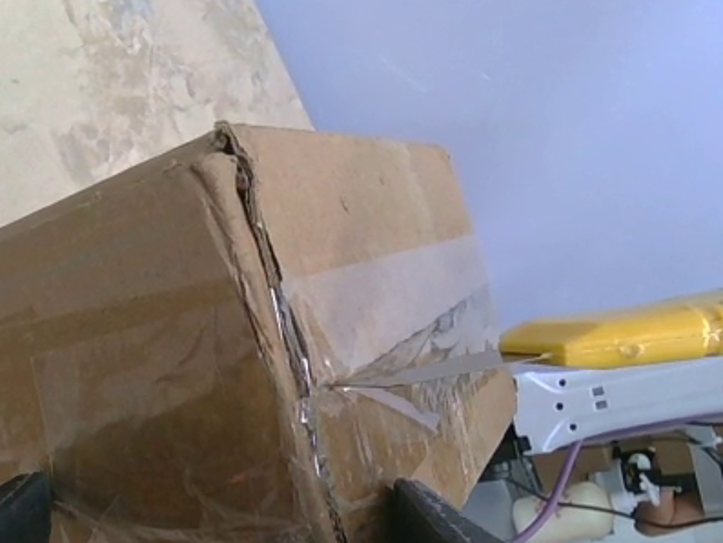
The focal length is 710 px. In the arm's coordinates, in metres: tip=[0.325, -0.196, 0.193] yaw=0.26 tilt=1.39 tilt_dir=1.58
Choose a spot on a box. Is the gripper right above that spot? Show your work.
Box: pixel (237, 338)
Spot straight below the gripper: (216, 489)
Offset right in the picture ≈ -0.034 m, after correcting for the viewing angle (in raw pixels, the point is right of the landing spot)
Offset up in the picture ≈ 0.012 m
Picture right, in the arm's axes = (cos(yaw), sin(yaw)) = (cos(0.26), sin(0.26)) = (0.966, 0.257)
Picture up, in the arm's axes = (-sin(yaw), cos(yaw)) = (-0.257, 0.966)
Move = offset right * picture right + offset up * picture up = -0.034 * (0.966, 0.257) + 0.012 * (-0.257, 0.966) = (-0.036, 0.003) m
Goal = tip + move = (0.325, -0.196) + (-0.036, 0.003) = (0.289, -0.193) m
Distance to move = sqrt((-0.036)^2 + 0.003^2) = 0.036 m
Lined up (within 0.02 m)? 0.036 >= 0.02, so no
